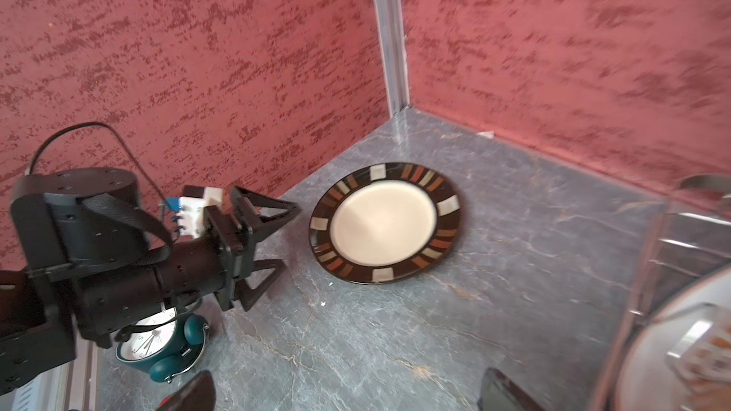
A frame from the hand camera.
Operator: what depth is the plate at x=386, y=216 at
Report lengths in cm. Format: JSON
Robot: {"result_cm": 41.9}
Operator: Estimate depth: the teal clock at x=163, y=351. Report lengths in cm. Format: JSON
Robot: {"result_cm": 33.3}
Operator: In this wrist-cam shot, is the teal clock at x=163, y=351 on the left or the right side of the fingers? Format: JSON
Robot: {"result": "left"}
